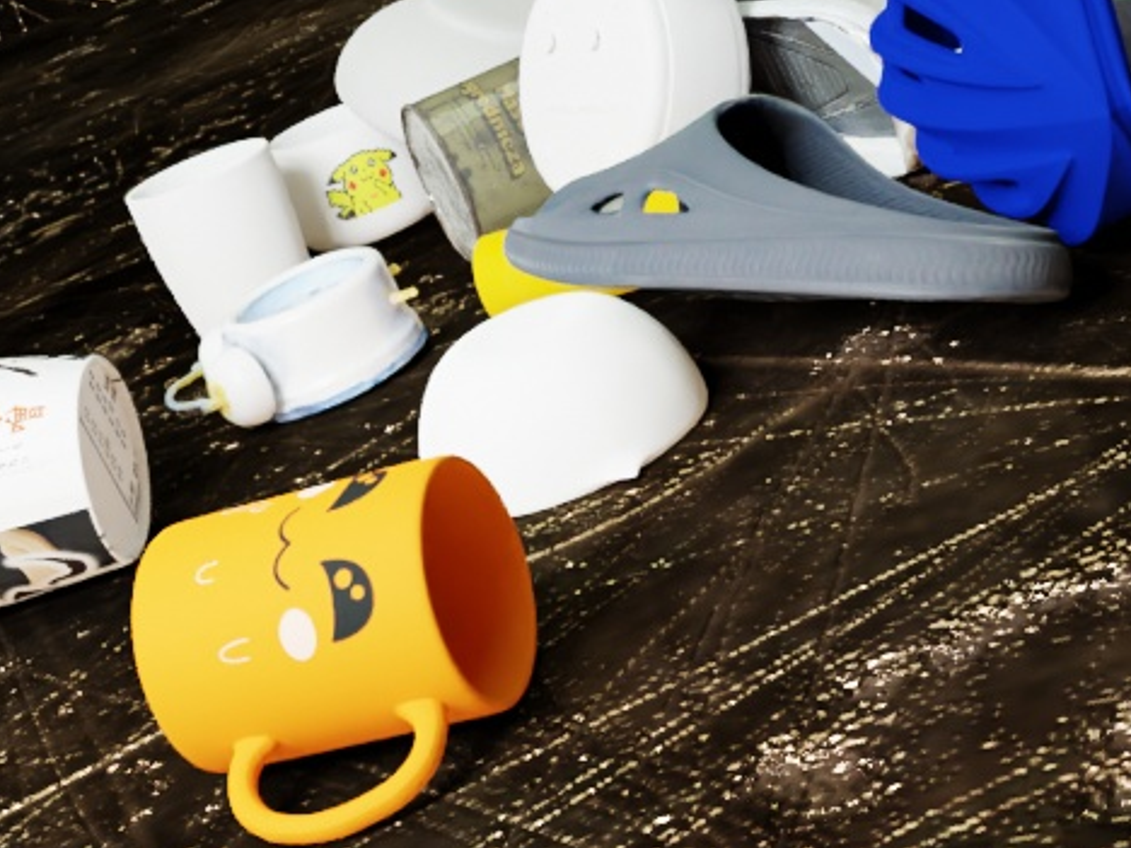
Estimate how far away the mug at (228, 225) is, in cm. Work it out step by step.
Endpoints: (149, 177), (224, 326)
True span ≈ 9.1 cm
Span in the image = sqrt((224 - 149)^2 + (326 - 177)^2) = 167 px
Focal length ≈ 2220 px
Distance = focal length * true span / span in the image = 2220 * 9.1 / 167 = 121.0 cm
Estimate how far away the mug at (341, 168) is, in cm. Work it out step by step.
Endpoints: (314, 114), (377, 242)
True span ≈ 8.4 cm
Span in the image = sqrt((377 - 314)^2 + (242 - 114)^2) = 143 px
Distance = focal length * true span / span in the image = 2220 * 8.4 / 143 = 130.4 cm
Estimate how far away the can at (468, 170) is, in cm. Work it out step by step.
Endpoints: (450, 87), (509, 227)
True span ≈ 7.9 cm
Span in the image = sqrt((509 - 450)^2 + (227 - 87)^2) = 152 px
Distance = focal length * true span / span in the image = 2220 * 7.9 / 152 = 115.4 cm
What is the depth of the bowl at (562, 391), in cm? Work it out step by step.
Endpoints: (419, 409), (707, 407)
True span ≈ 10.9 cm
Span in the image = sqrt((707 - 419)^2 + (409 - 407)^2) = 288 px
Distance = focal length * true span / span in the image = 2220 * 10.9 / 288 = 84.0 cm
